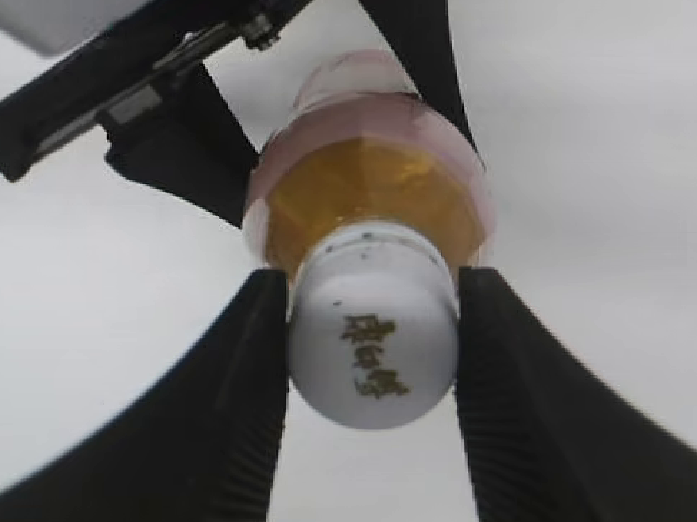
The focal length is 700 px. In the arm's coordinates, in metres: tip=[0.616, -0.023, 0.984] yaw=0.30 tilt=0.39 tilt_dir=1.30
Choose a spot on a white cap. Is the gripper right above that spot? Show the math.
White cap: at (372, 342)
Going straight down, the gripper lands at: (376, 320)
Offset right in the picture ≈ -0.003 m
Offset up in the picture ≈ 0.000 m
Picture right, in the arm's axes = (cos(yaw), sin(yaw)) = (cos(0.30), sin(0.30)) = (0.955, 0.296)
Picture up, in the arm's axes = (-sin(yaw), cos(yaw)) = (-0.296, 0.955)
Move = offset right × picture right + offset up × picture up = -0.003 × (0.955, 0.296) + 0.000 × (-0.296, 0.955) = (-0.003, -0.001) m
New position = tip + move = (0.616, -0.023) + (-0.003, -0.001) = (0.613, -0.024) m
Length of the move = √((-0.003)² + (-0.001)²) = 0.003 m
Lined up (within 0.02 m)? 0.003 < 0.02, so yes
